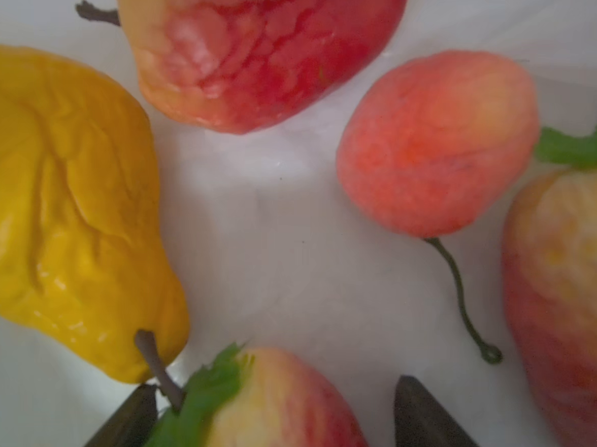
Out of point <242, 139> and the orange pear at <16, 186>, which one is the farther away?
Point <242, 139>
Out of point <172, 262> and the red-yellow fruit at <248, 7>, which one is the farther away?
Point <172, 262>
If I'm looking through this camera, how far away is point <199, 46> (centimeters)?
Approx. 7.1 centimeters
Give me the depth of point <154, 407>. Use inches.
Approx. 3.6 inches
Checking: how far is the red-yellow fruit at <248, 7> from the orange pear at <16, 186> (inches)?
Approx. 2.4 inches
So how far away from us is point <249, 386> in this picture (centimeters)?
Approx. 7.4 centimeters
